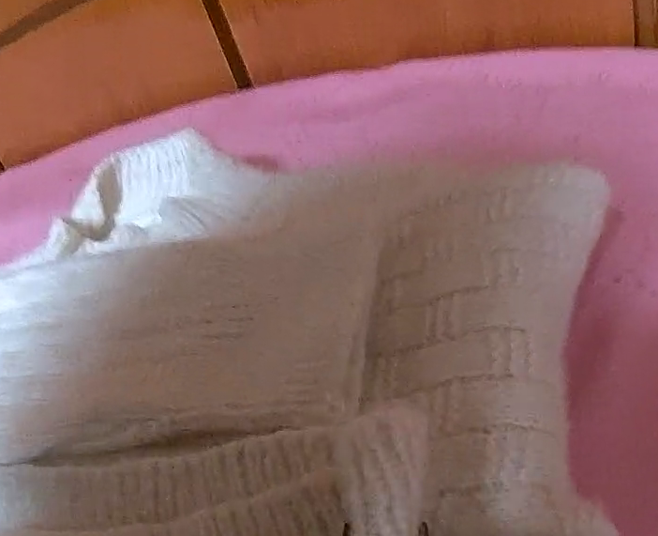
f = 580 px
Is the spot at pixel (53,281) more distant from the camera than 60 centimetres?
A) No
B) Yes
A) No
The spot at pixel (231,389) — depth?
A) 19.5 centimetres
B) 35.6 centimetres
A) 19.5 centimetres
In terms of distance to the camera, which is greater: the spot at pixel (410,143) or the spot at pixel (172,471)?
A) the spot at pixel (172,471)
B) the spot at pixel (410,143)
B) the spot at pixel (410,143)
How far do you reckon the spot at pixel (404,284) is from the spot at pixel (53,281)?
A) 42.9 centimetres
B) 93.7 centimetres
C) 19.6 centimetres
C) 19.6 centimetres
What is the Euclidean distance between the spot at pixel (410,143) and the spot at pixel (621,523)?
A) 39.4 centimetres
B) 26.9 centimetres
B) 26.9 centimetres
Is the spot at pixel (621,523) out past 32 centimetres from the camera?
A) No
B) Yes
A) No
